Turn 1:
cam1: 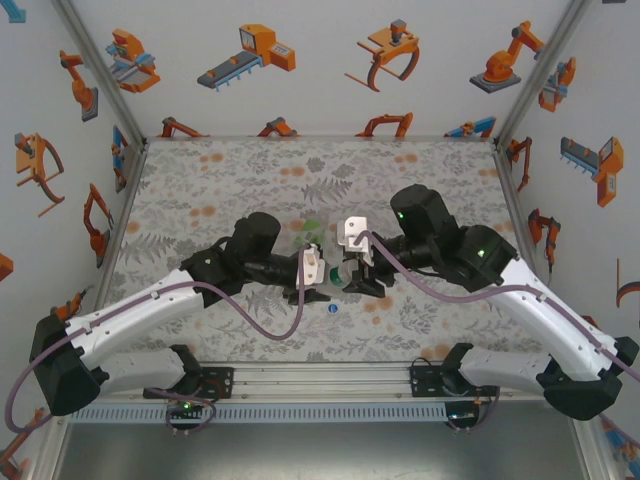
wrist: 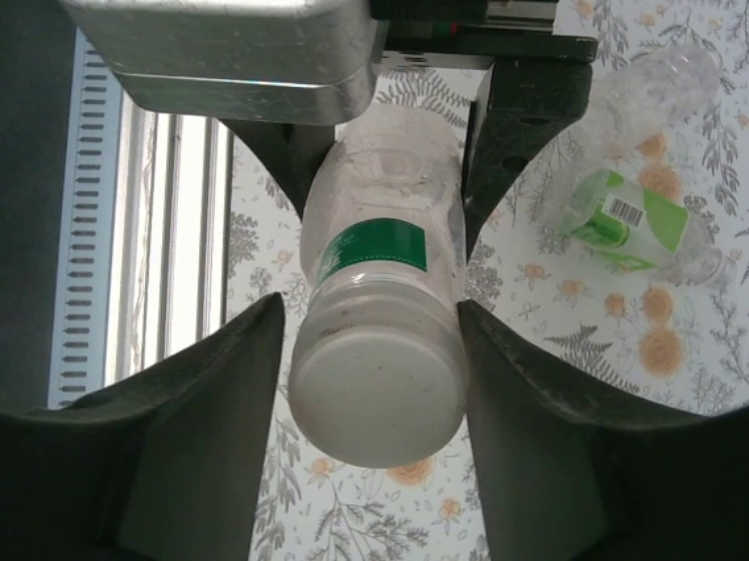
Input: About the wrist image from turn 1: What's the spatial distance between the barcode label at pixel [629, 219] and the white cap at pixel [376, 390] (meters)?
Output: 0.355 meters.
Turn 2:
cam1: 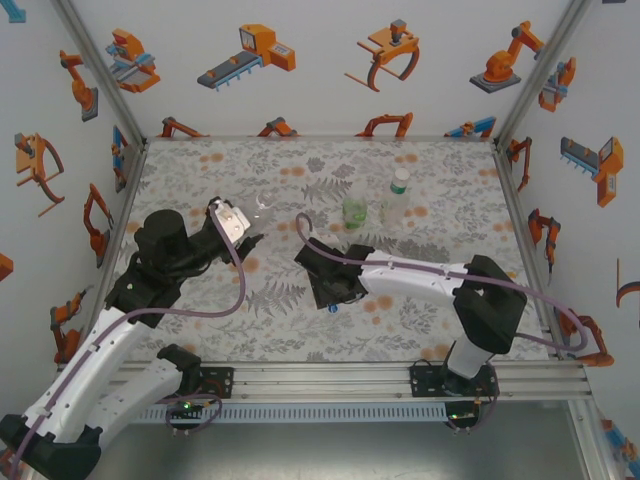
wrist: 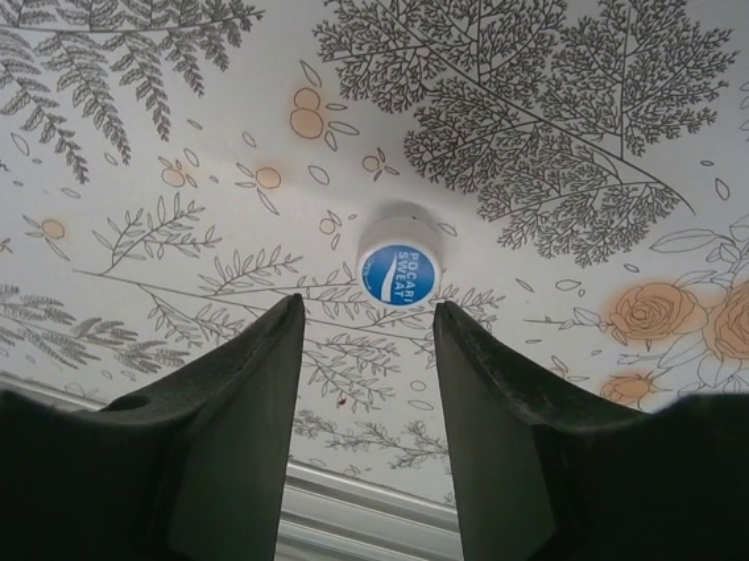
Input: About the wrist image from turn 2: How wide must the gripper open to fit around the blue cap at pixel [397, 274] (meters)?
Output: 0.026 meters.
